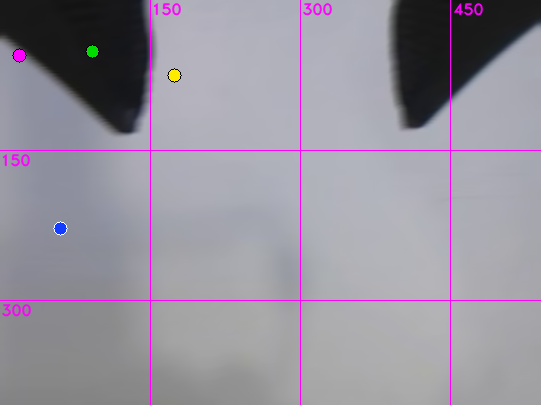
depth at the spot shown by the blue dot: 336 mm
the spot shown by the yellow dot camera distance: 354 mm
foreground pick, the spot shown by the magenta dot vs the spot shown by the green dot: The spot shown by the green dot
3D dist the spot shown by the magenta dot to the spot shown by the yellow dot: 81 mm
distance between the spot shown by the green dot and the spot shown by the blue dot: 261 mm
